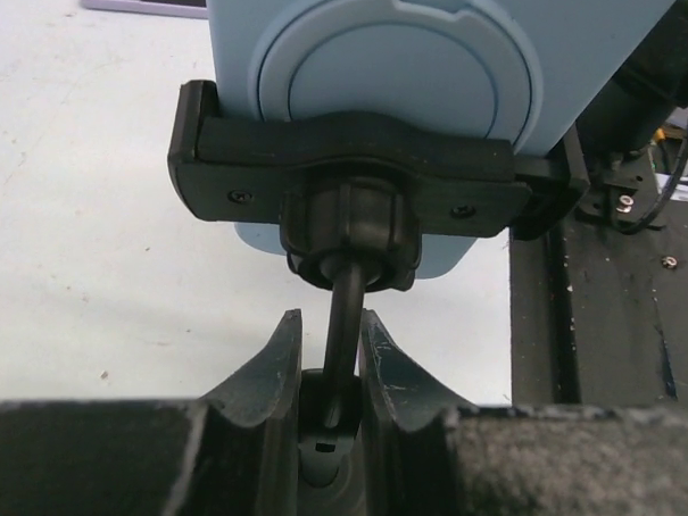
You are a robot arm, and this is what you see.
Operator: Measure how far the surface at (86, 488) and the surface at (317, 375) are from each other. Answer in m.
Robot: 0.080m.
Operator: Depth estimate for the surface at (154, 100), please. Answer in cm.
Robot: 40.3cm.
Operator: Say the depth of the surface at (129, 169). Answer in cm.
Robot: 35.7cm.
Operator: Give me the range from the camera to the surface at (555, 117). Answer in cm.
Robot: 9.2cm.
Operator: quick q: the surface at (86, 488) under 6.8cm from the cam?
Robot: Yes.
